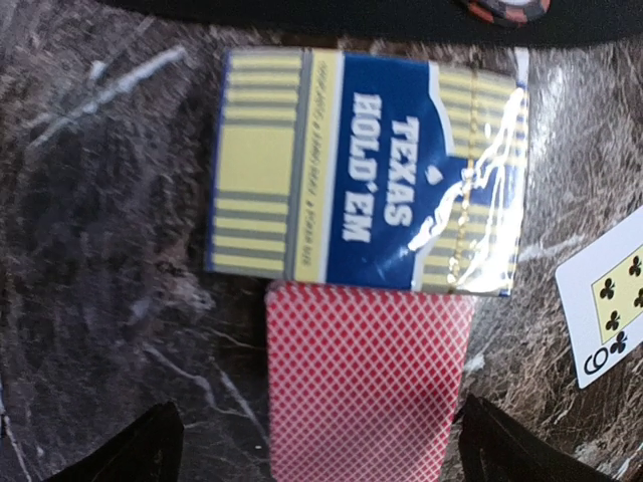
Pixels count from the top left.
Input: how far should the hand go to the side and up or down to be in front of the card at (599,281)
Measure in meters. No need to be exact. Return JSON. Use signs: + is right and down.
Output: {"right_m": 0.11, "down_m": -0.03}
